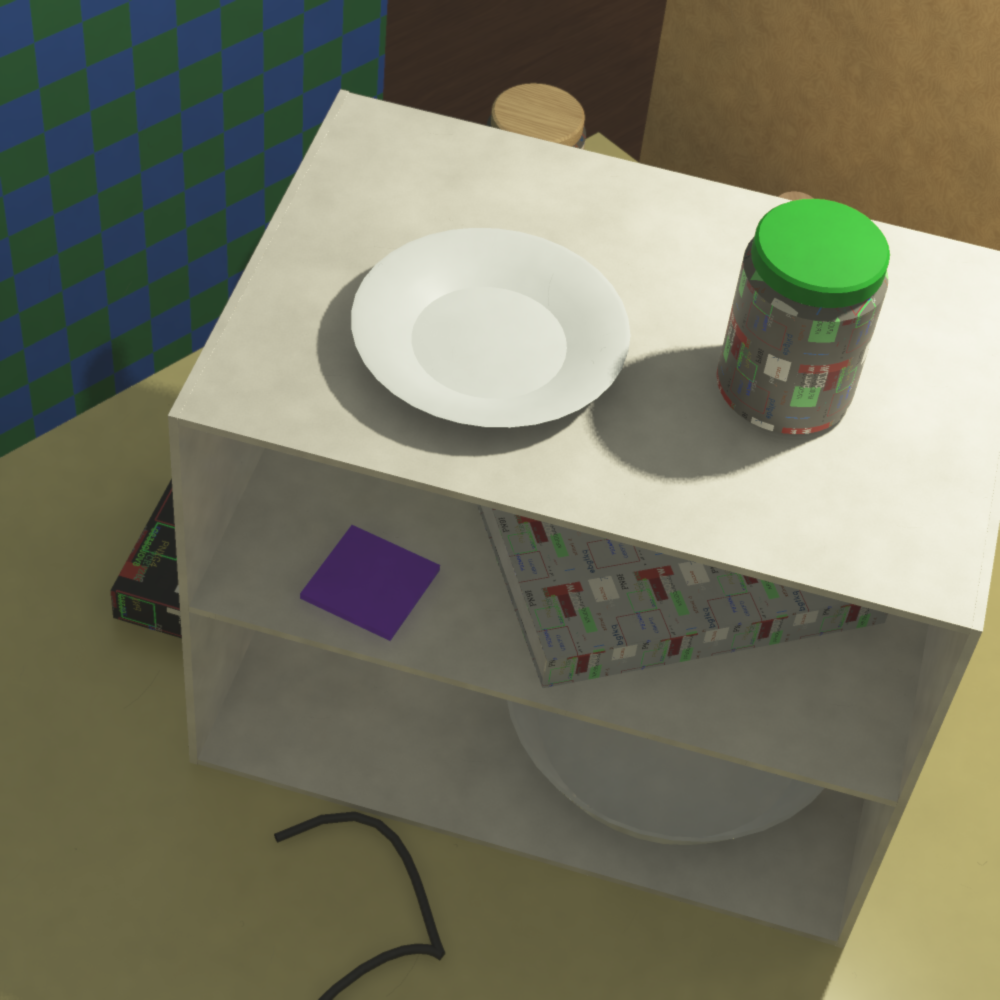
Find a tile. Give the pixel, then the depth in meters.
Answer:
[370,582], 1.284 meters

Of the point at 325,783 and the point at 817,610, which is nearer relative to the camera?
the point at 817,610

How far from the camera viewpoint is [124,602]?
57.36 inches

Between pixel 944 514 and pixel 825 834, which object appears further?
pixel 825 834

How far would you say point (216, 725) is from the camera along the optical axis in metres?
1.419

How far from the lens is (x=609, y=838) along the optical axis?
138.6 centimetres

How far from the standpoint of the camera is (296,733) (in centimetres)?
142.0

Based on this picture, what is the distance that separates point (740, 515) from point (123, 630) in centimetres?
53.6

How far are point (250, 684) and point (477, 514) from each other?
22.8cm

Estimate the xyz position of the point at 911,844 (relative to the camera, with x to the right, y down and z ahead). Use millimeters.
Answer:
(281, 236, 1409)

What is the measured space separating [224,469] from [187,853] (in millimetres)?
271

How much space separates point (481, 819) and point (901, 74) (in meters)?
0.707

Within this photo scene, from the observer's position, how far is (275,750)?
4.625 feet

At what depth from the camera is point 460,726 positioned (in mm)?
1434

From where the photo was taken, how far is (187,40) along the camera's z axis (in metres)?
1.881

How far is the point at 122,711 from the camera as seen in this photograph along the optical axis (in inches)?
56.17

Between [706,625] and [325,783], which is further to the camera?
[325,783]

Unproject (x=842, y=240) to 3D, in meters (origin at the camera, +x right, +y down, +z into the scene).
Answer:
(0.183, -0.139, 1.102)

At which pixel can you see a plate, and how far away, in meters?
[490,327], 1.196 meters
